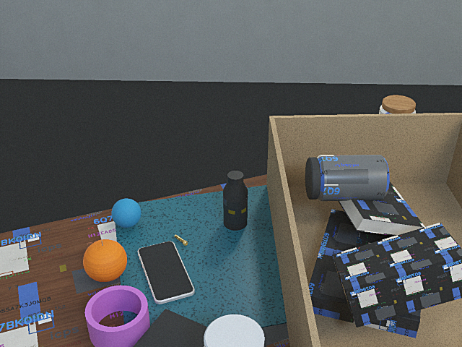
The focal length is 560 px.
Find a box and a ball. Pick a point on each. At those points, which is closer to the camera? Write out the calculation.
Box: at (401, 274), depth ≈ 77.0 cm
Ball: at (126, 212), depth ≈ 105.3 cm
Depths: 77.0 < 105.3
Closer: box
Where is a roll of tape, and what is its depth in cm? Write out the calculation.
Pixel: (113, 304)
Edges: (85, 316), (149, 316)
Apparent span = 149 − 85 = 64 px
True span ≈ 9.5 cm
Distance = focal length × true span / apparent span = 560 × 9.5 / 64 = 83.1 cm
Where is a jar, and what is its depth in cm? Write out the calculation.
Pixel: (346, 177)
Edges: (305, 177), (389, 177)
Apparent span = 389 − 305 = 84 px
True span ≈ 13.8 cm
Distance = focal length × true span / apparent span = 560 × 13.8 / 84 = 92.0 cm
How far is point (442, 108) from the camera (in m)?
3.419
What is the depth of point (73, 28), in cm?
359.7
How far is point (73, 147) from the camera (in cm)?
304.9
